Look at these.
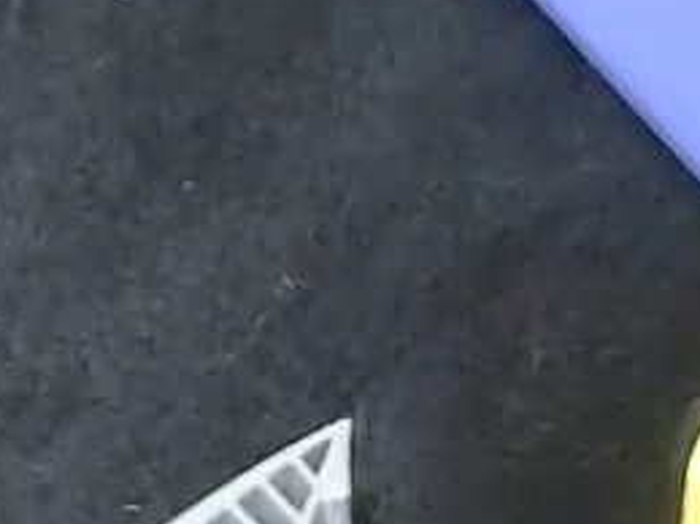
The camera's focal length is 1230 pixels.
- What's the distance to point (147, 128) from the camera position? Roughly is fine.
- 0.14m
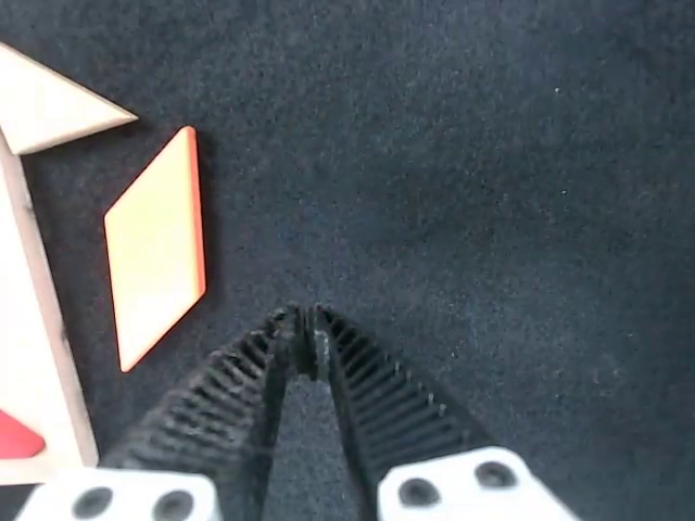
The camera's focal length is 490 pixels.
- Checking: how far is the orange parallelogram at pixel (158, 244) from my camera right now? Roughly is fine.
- 0.14m
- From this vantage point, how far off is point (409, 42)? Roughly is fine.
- 0.14m
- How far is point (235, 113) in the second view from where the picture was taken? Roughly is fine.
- 0.14m
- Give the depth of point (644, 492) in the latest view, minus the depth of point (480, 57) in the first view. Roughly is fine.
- 0.03m
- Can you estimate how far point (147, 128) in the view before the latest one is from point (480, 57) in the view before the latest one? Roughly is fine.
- 0.04m
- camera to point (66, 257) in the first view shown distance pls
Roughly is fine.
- 0.14m
